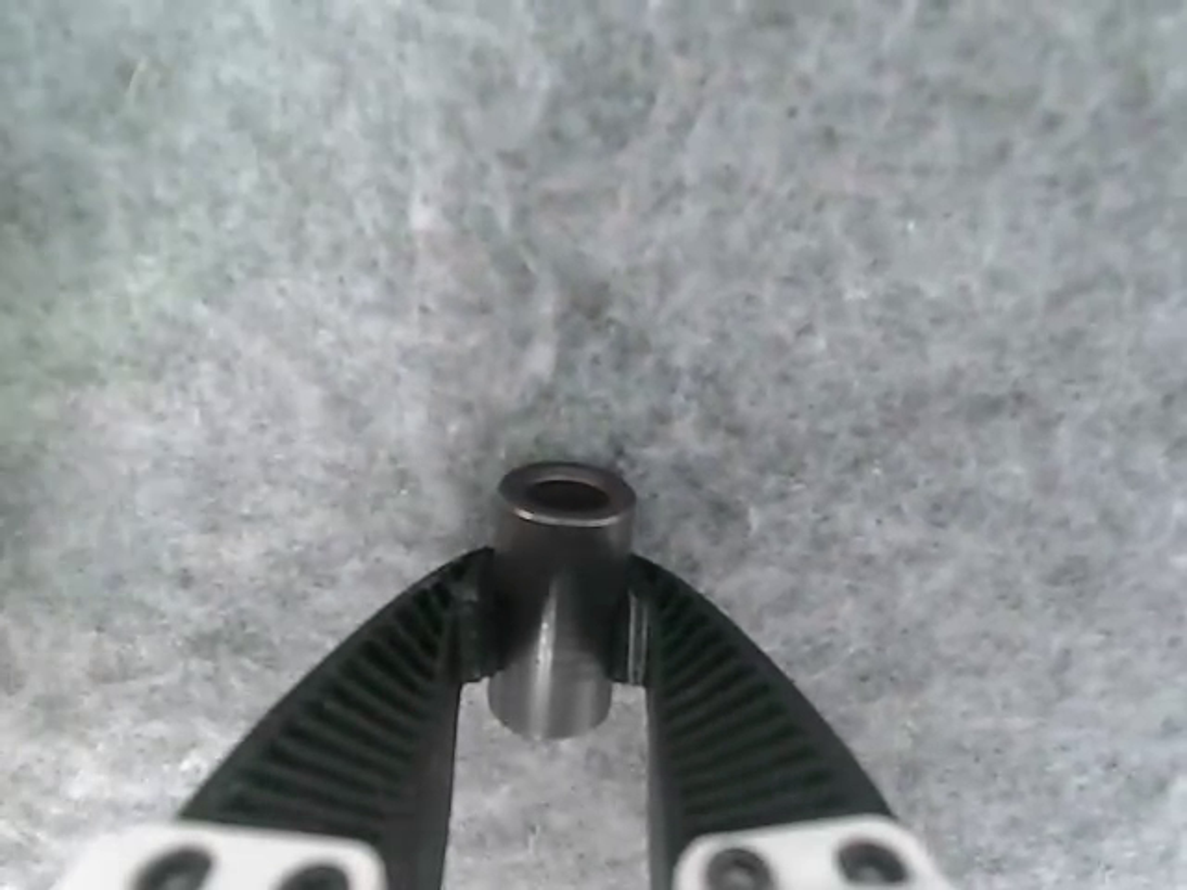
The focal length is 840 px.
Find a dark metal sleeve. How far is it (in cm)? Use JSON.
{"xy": [566, 514], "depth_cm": 10.5}
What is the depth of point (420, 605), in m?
0.111
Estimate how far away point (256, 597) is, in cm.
13.4
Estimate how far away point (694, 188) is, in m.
0.106
